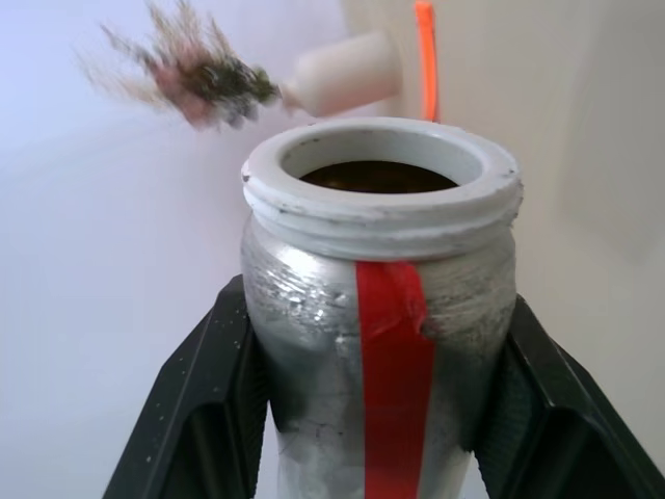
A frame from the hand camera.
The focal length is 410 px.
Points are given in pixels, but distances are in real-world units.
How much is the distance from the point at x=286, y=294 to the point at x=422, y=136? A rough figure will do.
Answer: Roughly 4 centimetres
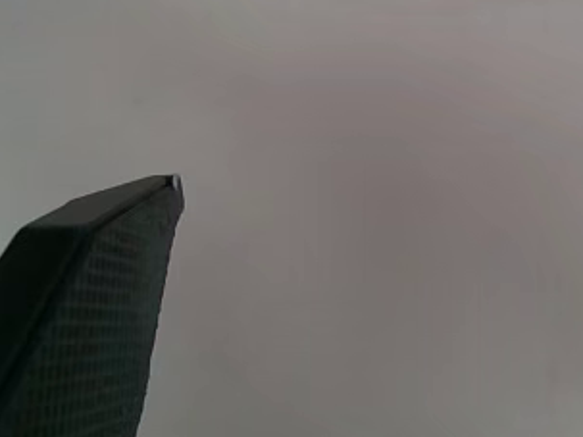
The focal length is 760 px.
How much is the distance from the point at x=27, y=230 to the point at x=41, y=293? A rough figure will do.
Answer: Roughly 1 centimetre
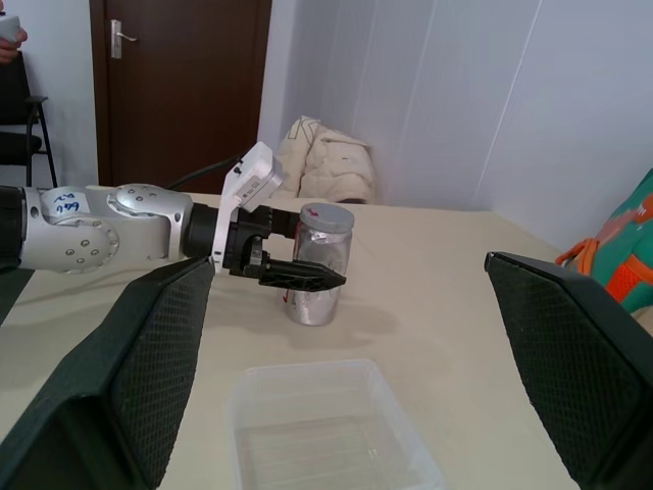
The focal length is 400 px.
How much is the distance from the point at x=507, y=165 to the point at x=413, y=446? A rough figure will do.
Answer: Roughly 75 centimetres
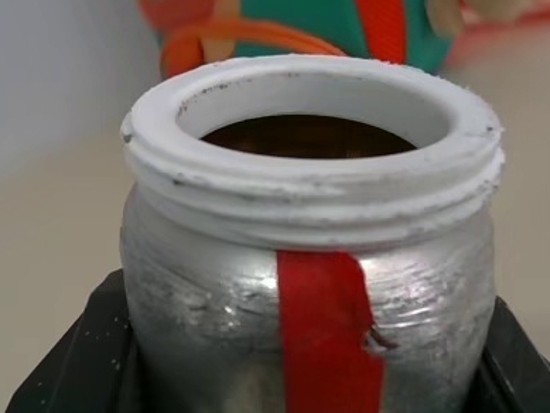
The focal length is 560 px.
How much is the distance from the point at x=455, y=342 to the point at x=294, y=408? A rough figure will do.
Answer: Roughly 2 centimetres
